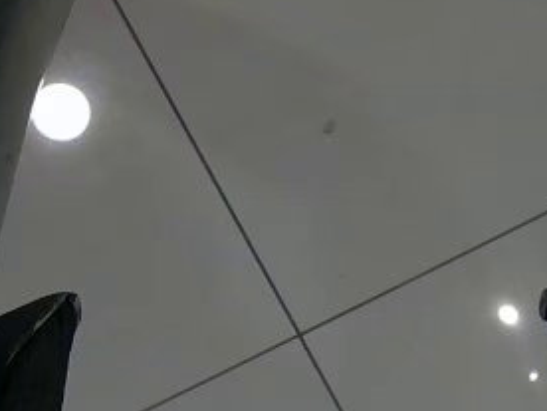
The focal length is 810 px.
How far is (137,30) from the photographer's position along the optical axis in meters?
0.641

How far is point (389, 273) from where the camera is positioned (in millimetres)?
770

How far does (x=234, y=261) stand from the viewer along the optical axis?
0.738 meters

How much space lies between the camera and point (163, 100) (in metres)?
0.668

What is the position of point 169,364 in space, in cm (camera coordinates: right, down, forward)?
(-10.1, 15.2, 76.9)

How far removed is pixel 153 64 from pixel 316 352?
323 millimetres

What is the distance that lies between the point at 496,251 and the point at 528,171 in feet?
0.271

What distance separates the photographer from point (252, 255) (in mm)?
738

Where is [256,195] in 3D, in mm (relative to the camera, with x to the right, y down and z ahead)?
(-16, -9, 717)

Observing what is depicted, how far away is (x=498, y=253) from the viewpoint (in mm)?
781

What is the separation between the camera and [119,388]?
30.32 inches

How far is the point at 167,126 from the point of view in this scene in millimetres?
677

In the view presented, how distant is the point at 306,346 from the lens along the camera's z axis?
2.563 ft

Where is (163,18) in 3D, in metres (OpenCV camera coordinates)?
(-0.089, -0.150, 0.640)
